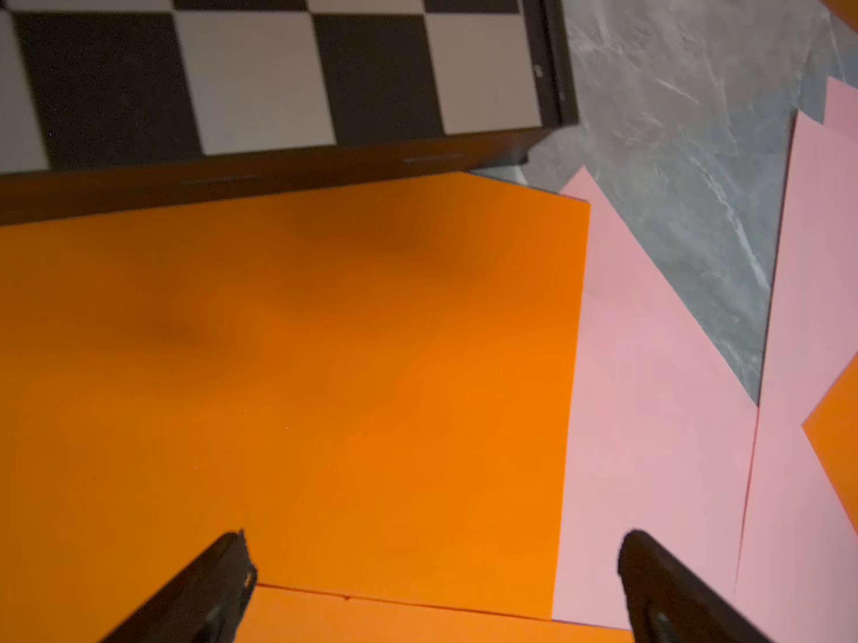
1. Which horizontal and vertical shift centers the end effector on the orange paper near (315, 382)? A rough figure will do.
left 2 inches, up 0 inches
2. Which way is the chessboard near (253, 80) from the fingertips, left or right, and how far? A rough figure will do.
left 2 inches
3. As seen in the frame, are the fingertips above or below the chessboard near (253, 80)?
below
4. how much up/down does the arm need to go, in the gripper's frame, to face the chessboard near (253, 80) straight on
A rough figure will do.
up 4 inches
